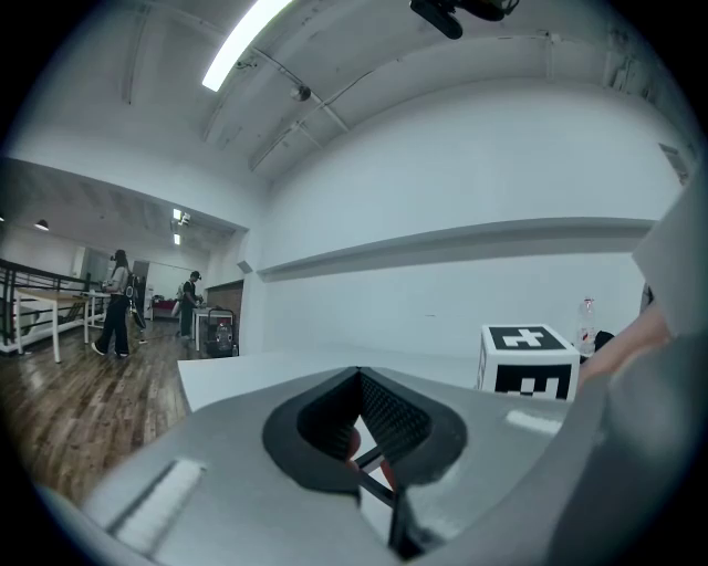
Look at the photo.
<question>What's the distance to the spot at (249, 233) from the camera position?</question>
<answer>2.08 metres</answer>
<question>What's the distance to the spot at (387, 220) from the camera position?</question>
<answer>1.05 metres</answer>
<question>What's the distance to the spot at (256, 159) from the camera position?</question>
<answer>1.90 metres</answer>
